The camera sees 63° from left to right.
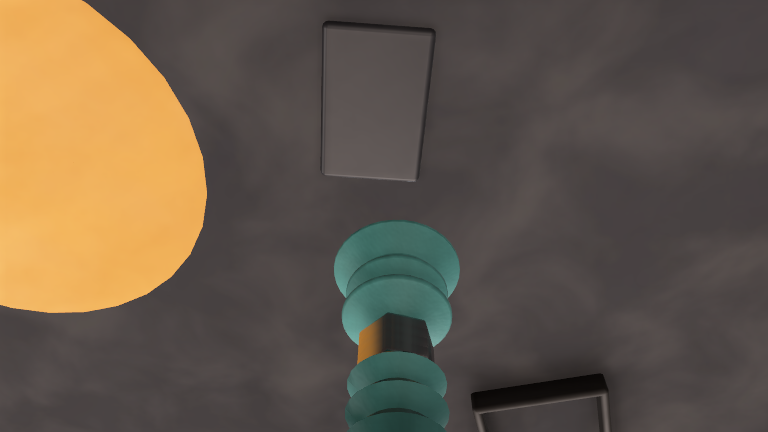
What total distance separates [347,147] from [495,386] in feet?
0.457

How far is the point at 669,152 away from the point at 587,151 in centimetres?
2.8

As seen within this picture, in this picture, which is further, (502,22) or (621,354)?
(621,354)

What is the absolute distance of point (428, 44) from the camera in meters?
0.192

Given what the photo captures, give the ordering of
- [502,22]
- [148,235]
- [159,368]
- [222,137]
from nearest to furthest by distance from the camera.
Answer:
[502,22], [222,137], [148,235], [159,368]

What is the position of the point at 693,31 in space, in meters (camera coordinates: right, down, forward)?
(0.094, -0.056, 0.190)

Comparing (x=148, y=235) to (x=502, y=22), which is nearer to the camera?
(x=502, y=22)

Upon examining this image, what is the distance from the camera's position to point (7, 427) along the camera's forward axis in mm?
308

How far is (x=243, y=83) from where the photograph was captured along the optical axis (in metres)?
0.202

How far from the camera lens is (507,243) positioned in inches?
9.37

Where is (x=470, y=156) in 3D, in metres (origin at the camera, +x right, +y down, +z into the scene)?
(0.030, -0.021, 0.216)

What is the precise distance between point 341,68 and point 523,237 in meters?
0.094

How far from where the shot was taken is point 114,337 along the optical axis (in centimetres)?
27.1

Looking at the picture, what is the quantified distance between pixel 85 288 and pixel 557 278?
18.9 centimetres

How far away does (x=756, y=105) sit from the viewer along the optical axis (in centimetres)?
20.4

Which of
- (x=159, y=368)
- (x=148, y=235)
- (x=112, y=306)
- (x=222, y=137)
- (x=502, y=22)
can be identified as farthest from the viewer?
(x=159, y=368)

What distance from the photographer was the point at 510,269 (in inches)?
9.66

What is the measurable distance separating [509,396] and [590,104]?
5.53 inches

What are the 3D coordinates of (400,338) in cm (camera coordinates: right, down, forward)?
(0.3, 2.0, 10.1)

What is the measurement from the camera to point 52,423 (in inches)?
12.04

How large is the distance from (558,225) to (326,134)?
9.2cm

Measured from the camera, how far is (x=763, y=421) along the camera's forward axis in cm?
29.6

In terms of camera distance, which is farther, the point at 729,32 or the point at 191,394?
the point at 191,394
